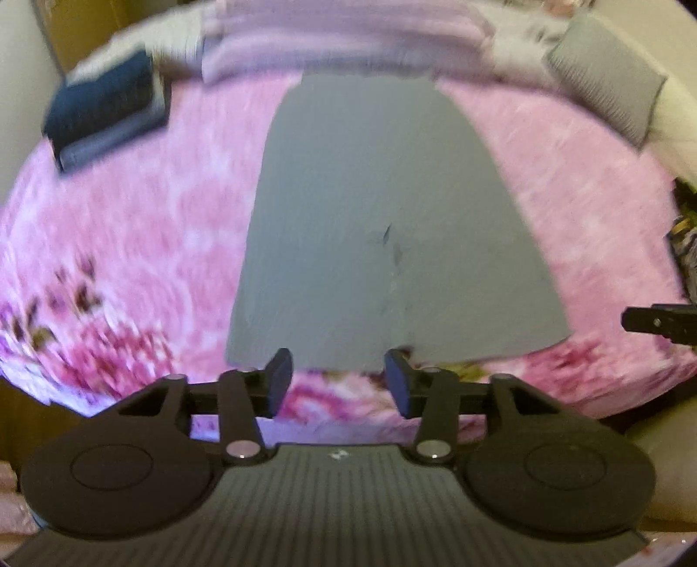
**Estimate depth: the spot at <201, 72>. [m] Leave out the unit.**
0.703

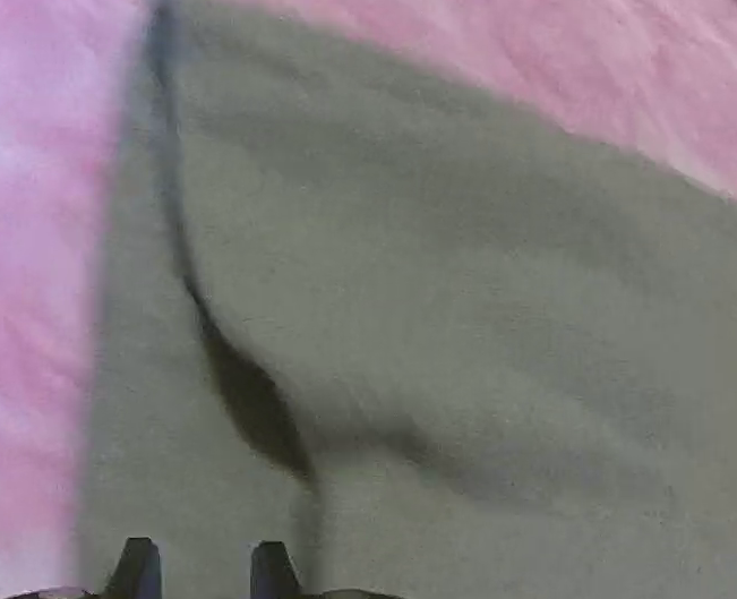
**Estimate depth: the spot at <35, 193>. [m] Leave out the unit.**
0.197

